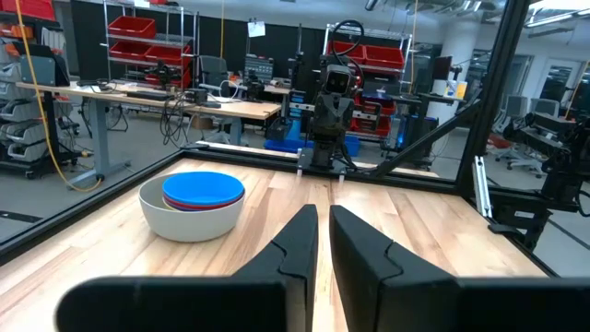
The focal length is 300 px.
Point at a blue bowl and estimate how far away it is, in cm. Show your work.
Location: (204, 188)
Endpoints: (162, 188), (243, 188)
Apparent span = 243 − 162 = 81 px
True span ≈ 12.1 cm
Depth = focal length × true span / apparent span = 300 × 12.1 / 81 = 44.8 cm
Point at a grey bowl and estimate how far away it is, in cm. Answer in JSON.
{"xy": [192, 221], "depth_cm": 40.4}
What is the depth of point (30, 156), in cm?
253.2
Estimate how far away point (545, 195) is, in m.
0.747
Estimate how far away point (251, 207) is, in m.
0.556
